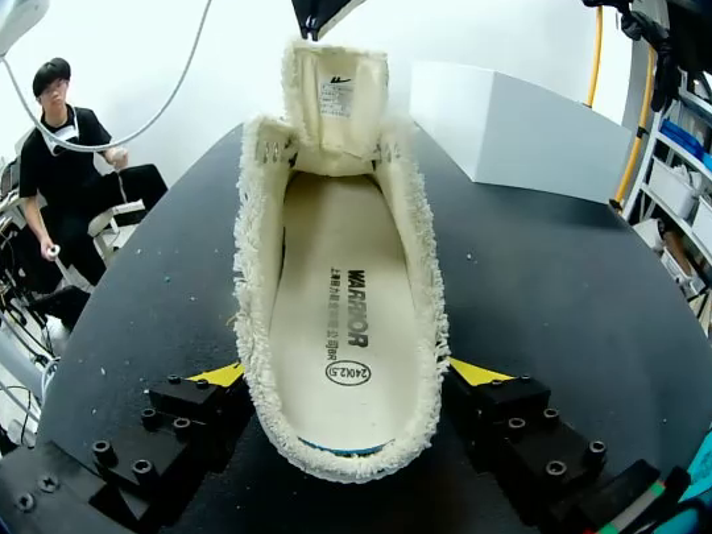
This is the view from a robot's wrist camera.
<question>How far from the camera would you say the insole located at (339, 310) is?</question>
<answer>approx. 11.9 cm</answer>
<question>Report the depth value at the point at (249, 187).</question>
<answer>approx. 9.8 cm</answer>
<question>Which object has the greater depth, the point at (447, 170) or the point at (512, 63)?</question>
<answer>the point at (512, 63)</answer>
